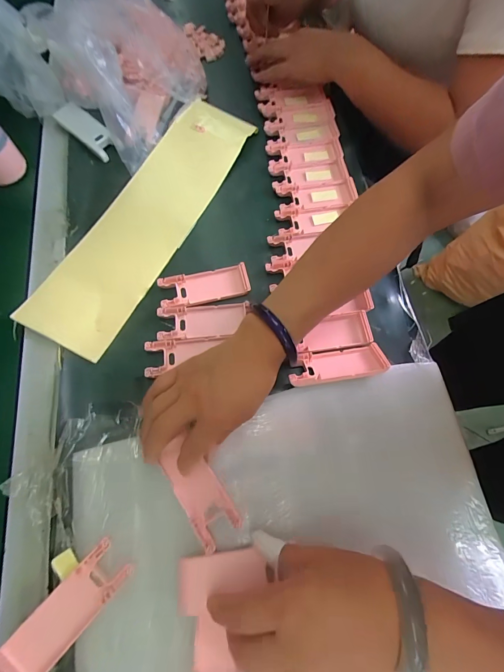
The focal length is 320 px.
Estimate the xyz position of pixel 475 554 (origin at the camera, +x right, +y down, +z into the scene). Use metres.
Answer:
(0.205, 0.201, 0.290)

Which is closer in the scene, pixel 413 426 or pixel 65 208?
pixel 413 426

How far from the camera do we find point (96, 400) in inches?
12.92

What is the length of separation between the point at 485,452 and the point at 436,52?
64.1cm

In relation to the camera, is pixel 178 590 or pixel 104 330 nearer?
pixel 178 590

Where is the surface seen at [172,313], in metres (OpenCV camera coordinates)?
(-0.091, -0.026, 0.364)

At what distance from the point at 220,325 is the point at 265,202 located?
7.36 inches

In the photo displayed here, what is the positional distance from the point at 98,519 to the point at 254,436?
15.6cm

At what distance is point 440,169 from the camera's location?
0.25 metres

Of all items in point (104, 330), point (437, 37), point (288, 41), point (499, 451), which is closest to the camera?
point (104, 330)

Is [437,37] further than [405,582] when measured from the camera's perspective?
Yes

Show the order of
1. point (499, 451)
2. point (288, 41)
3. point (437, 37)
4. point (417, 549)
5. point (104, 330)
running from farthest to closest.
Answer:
point (499, 451), point (288, 41), point (437, 37), point (104, 330), point (417, 549)

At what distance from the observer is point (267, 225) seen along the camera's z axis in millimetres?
421

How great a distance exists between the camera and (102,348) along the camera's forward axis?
0.35 metres

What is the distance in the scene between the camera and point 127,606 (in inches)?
10.10

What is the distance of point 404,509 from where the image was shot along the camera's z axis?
1.027 ft

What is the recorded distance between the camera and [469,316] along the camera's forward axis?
0.49 metres

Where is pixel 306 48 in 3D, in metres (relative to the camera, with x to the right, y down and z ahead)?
(0.077, -0.406, 0.445)

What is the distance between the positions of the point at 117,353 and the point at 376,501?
0.31 metres

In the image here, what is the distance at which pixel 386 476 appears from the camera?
0.33 metres

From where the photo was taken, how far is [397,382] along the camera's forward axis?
33.8 cm

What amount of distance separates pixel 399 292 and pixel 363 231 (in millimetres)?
133

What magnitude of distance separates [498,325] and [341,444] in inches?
12.82
